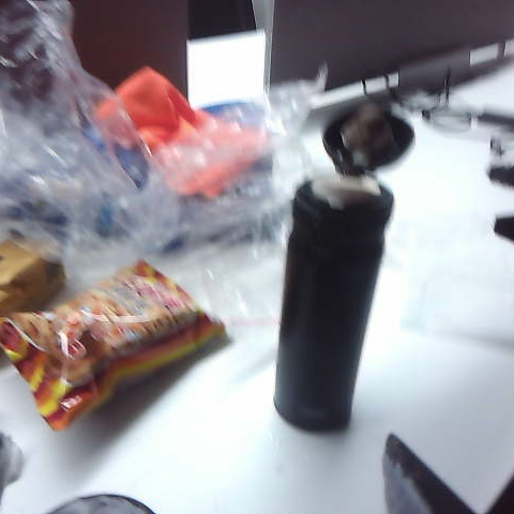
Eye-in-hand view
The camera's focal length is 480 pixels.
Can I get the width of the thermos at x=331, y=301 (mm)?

57

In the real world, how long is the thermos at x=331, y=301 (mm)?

206

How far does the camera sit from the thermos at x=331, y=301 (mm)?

308

